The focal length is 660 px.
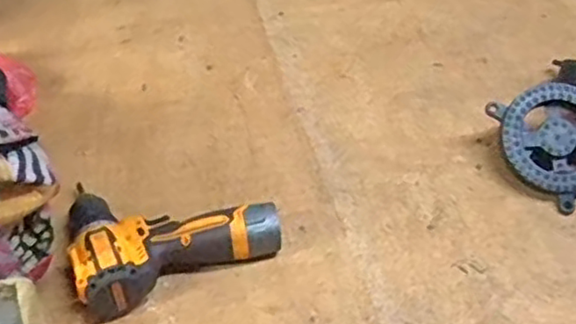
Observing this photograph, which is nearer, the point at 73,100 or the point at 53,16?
the point at 73,100

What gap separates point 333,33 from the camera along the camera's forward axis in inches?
38.83

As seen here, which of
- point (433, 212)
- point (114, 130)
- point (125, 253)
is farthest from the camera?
point (114, 130)

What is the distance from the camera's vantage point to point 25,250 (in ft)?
2.116

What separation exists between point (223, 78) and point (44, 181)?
1.165 feet

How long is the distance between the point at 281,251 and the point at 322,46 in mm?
358

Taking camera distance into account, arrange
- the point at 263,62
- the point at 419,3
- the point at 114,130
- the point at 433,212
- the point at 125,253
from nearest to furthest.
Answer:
1. the point at 125,253
2. the point at 433,212
3. the point at 114,130
4. the point at 263,62
5. the point at 419,3

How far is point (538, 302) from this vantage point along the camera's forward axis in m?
0.683

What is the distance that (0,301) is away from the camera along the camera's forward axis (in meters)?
0.628

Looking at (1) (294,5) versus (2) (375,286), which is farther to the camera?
(1) (294,5)

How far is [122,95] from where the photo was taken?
0.903 m

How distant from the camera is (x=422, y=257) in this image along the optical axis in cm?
72.2

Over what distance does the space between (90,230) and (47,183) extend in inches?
3.43

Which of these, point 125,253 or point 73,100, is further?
point 73,100

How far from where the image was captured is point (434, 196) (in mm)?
781

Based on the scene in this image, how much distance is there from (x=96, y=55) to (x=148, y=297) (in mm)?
411

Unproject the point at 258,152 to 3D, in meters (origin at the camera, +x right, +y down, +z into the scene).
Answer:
(-0.035, -0.012, 0.835)

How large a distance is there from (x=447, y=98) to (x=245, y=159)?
290 mm

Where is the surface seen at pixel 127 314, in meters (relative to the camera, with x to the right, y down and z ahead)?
(-0.159, 0.153, 0.686)

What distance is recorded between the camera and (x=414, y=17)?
1013 millimetres

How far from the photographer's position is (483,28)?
0.994 metres

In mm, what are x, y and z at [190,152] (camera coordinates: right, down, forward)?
(-118, -12, 830)

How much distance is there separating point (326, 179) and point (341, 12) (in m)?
0.333
